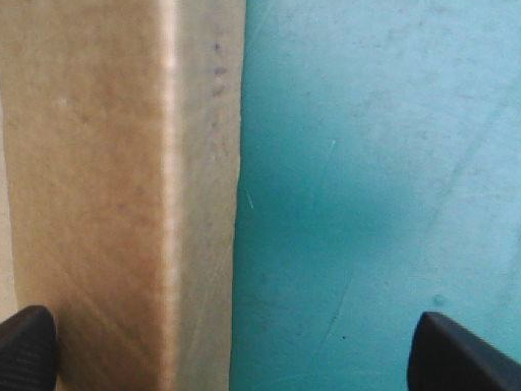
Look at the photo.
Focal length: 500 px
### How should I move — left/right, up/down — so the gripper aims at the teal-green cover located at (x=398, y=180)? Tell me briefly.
Shift 5.7 cm right and 2.2 cm up.

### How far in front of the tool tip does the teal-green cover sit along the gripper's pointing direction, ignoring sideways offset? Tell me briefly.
Estimated 6.3 cm.

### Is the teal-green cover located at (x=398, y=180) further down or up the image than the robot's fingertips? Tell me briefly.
The teal-green cover located at (x=398, y=180) is further up in the image.

